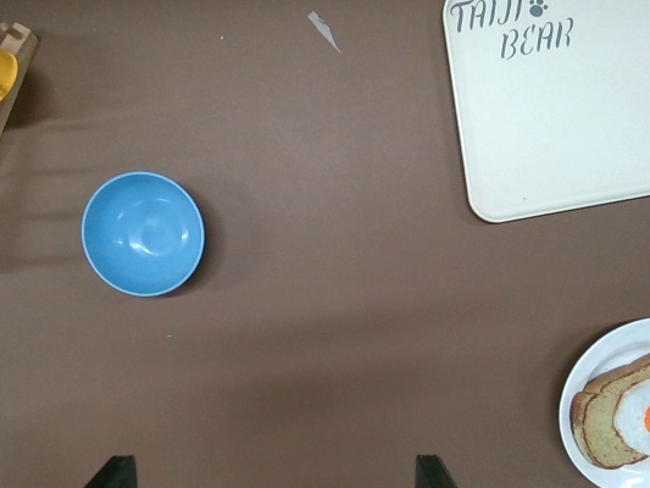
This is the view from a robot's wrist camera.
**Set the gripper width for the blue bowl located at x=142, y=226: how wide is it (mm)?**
130 millimetres, roughly.

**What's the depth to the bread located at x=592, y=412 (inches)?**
That's 20.5 inches.

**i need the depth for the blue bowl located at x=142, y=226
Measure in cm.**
Estimated at 55.0 centimetres.

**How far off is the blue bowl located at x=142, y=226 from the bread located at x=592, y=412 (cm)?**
Roughly 55.2 centimetres in a straight line.

